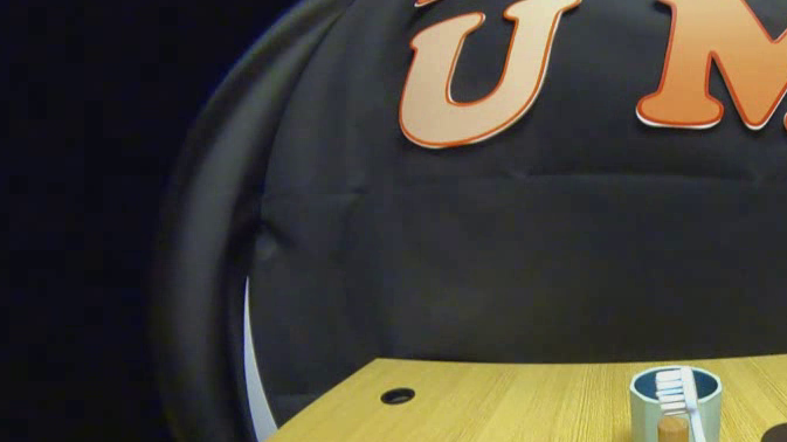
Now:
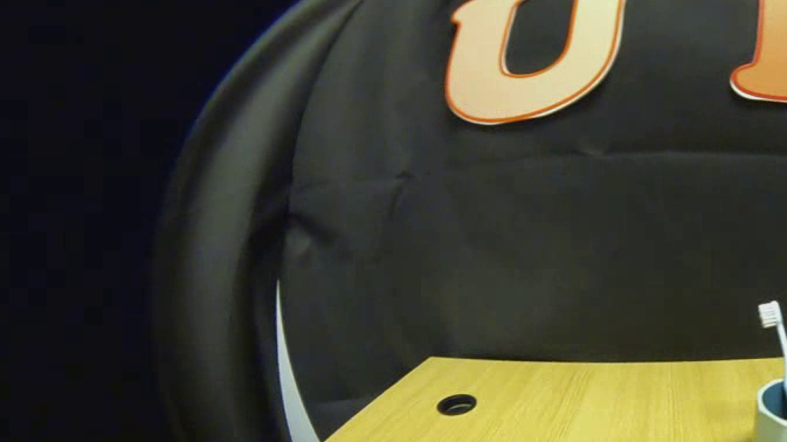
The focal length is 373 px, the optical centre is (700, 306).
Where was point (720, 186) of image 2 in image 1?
[625, 204]
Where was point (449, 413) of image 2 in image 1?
[390, 403]
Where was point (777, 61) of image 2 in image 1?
[679, 89]
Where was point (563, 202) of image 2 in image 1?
[492, 219]
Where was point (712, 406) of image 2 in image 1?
[618, 399]
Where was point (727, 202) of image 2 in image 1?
[631, 218]
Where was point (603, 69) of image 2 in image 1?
[529, 100]
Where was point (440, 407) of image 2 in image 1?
[383, 398]
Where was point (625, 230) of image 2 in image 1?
[543, 244]
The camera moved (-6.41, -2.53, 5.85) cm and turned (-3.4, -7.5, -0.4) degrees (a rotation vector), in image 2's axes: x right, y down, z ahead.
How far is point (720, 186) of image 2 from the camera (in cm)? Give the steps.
In image 1: (625, 204)
Lens distortion: too large to triangulate
Estimated depth: about 44.6 cm
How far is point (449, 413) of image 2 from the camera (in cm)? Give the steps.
In image 1: (390, 403)
Lens distortion: too large to triangulate
Estimated depth: about 38.3 cm
